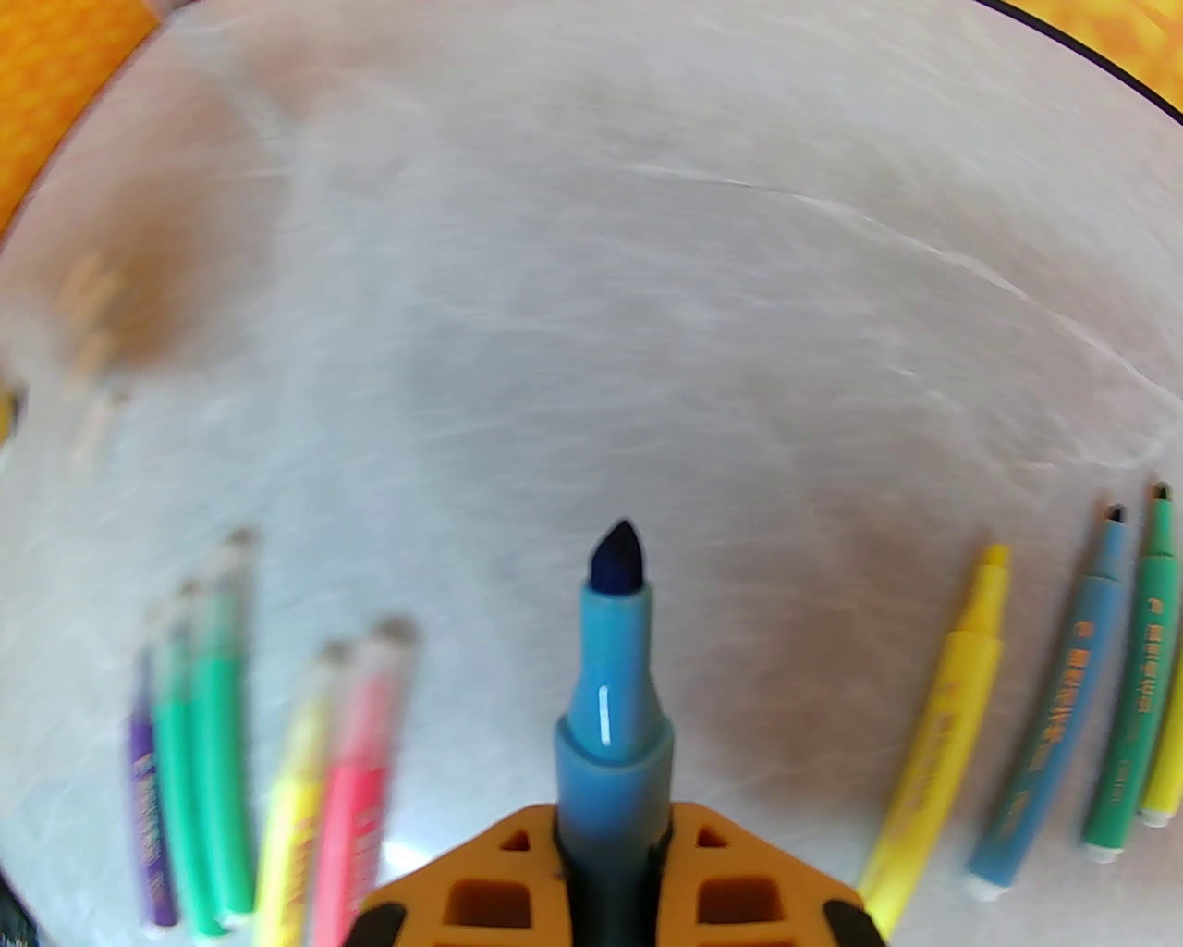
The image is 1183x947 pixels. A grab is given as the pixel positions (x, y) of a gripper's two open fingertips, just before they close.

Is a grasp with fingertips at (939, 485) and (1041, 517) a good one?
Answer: No

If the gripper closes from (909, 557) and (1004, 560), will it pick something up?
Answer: No

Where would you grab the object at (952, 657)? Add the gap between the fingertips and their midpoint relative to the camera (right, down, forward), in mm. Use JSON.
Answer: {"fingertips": [[881, 714], [990, 742]], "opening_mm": 37, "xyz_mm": [91, 59, 139]}

